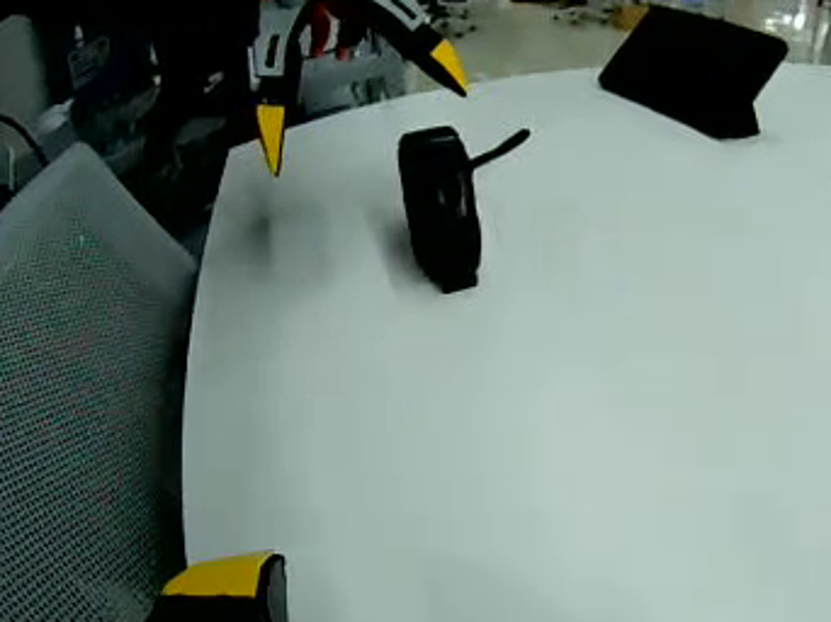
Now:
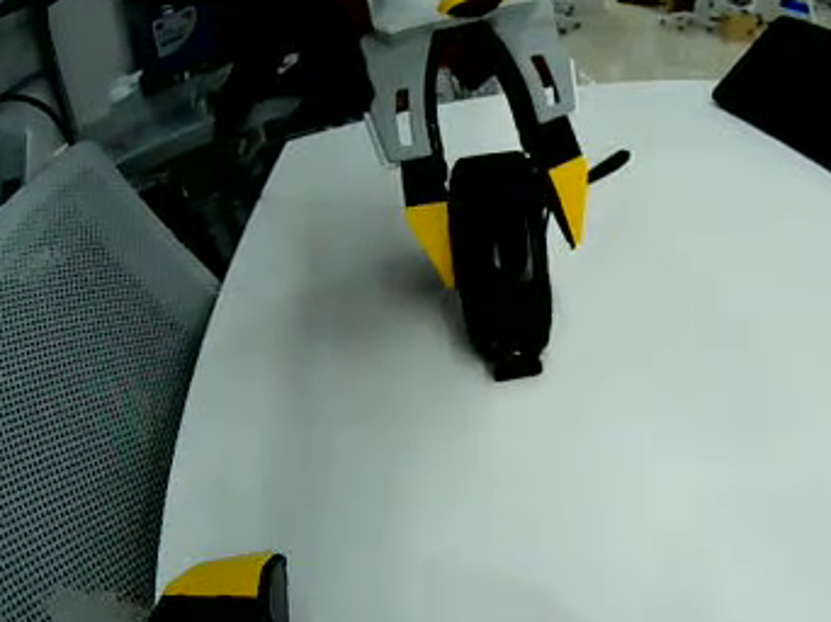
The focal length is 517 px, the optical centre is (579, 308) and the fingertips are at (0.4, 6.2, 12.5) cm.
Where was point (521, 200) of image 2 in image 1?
[455, 163]
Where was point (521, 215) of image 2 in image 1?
[455, 169]
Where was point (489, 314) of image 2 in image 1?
[437, 255]
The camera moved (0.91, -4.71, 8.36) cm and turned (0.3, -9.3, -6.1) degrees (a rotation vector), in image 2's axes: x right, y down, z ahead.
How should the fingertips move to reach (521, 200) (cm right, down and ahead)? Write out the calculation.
Match in image 1: (455, 163)
Lens distortion: too large to triangulate
Estimated depth ≈ 23.0 cm
Right of the camera ≈ -2.7 cm
Down from the camera ≈ -4.9 cm
Offset = (right, down, depth) − fingertips = (-2.7, -4.9, 23.0) − (0.4, 6.2, 12.5) = (-3.1, -11.1, 10.5) cm
Is that point where the fingertips would close? no
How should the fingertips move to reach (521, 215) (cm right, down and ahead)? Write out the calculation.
Match in image 1: (455, 169)
Lens distortion: too large to triangulate
Estimated depth ≈ 22.9 cm
Right of the camera = (x − centre x) × depth / focal length = (521 − 579) × 22.9 / 517 = -2.6 cm
Down from the camera = (y − centre y) × depth / focal length = (215 − 308) × 22.9 / 517 = -4.1 cm
Offset = (right, down, depth) − fingertips = (-2.6, -4.1, 22.9) − (0.4, 6.2, 12.5) = (-3.0, -10.3, 10.4) cm
Is that point where the fingertips would close? no
